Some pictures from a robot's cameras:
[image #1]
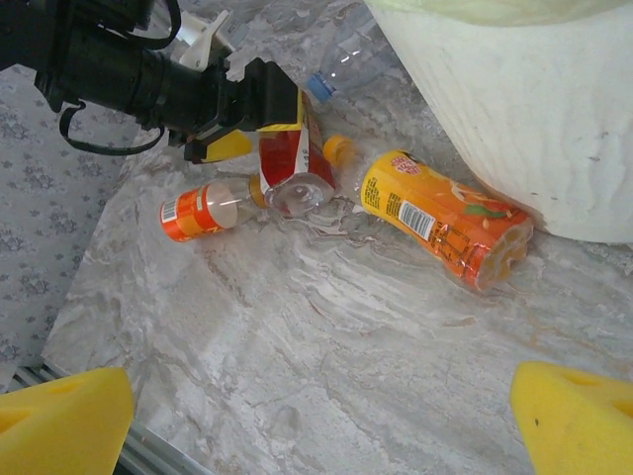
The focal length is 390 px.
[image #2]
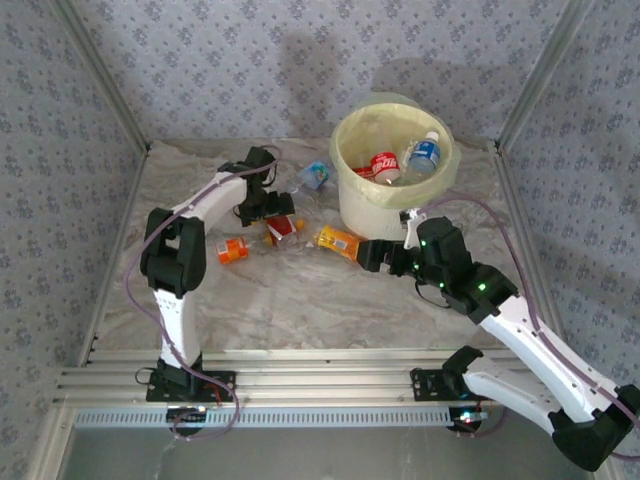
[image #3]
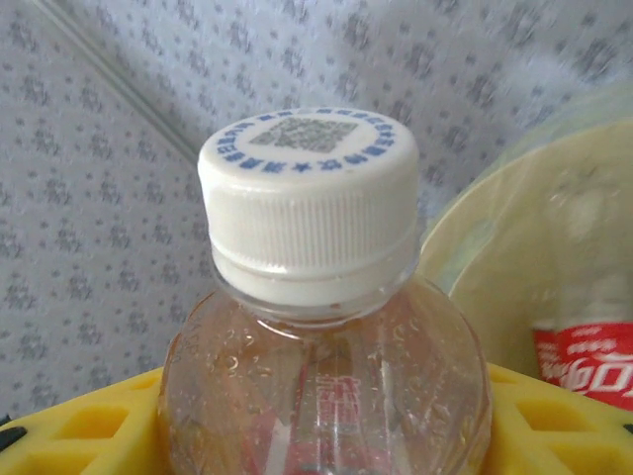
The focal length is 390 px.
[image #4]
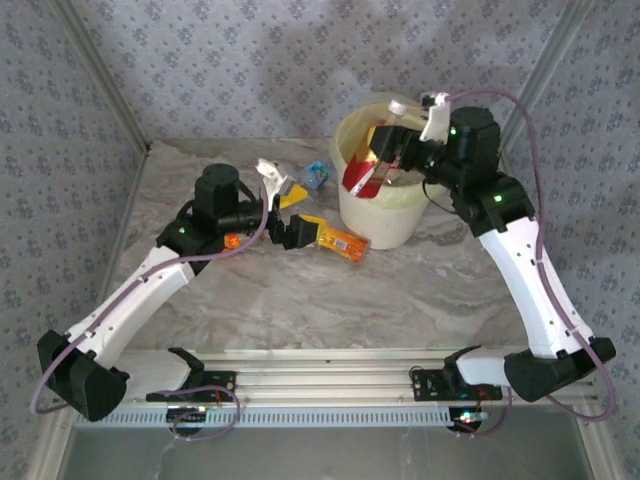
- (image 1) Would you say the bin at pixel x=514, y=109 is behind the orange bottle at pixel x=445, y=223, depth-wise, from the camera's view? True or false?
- false
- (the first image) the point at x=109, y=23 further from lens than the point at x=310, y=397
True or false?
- false
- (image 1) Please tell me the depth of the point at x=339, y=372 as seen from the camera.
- roughly 0.343m
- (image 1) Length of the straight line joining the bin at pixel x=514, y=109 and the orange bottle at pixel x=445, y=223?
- roughly 0.130m
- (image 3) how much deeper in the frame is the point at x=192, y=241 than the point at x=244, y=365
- roughly 0.792m
